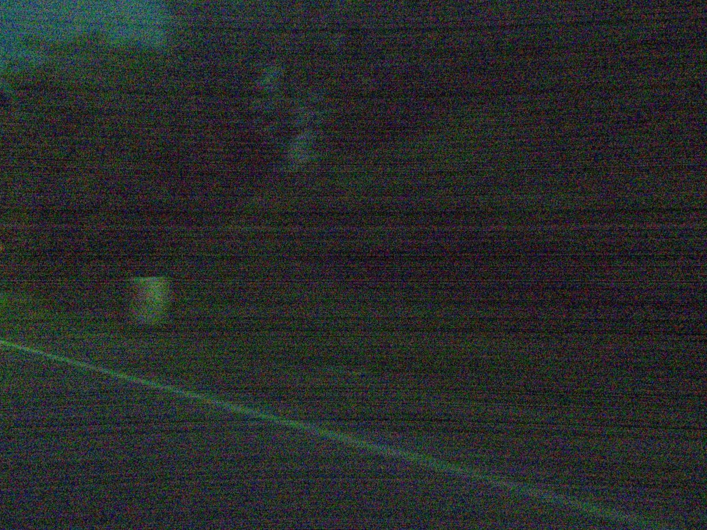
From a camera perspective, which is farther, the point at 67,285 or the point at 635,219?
the point at 67,285

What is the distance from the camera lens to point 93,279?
1821 cm

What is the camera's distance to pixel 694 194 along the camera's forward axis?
5.22 meters

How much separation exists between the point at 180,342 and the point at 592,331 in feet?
26.4

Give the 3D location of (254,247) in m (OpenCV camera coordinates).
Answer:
(-2.78, -0.47, 11.96)

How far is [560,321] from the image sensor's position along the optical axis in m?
6.95

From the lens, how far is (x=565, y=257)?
20.4 feet

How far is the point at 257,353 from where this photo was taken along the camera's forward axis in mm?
8193

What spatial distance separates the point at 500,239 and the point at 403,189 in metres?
2.28

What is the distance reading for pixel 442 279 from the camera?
867 centimetres

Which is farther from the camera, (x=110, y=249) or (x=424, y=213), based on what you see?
(x=110, y=249)

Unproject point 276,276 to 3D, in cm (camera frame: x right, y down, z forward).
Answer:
(-228, 33, 1261)

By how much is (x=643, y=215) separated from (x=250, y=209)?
10047 mm

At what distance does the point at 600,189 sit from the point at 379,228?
3.46 metres

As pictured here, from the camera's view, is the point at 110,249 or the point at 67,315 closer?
the point at 67,315

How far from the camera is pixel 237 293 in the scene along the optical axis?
1207 cm

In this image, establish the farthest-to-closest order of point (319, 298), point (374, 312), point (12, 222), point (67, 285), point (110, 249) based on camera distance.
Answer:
point (12, 222), point (67, 285), point (110, 249), point (319, 298), point (374, 312)

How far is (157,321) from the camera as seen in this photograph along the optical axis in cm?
1214

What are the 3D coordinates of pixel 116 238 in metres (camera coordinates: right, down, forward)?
(-9.76, -1.07, 17.32)

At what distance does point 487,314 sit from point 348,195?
3.38 metres

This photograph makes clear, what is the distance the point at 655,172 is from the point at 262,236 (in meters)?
9.16

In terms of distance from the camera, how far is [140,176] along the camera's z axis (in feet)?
45.3

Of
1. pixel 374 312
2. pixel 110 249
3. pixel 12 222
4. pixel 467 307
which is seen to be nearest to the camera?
pixel 467 307
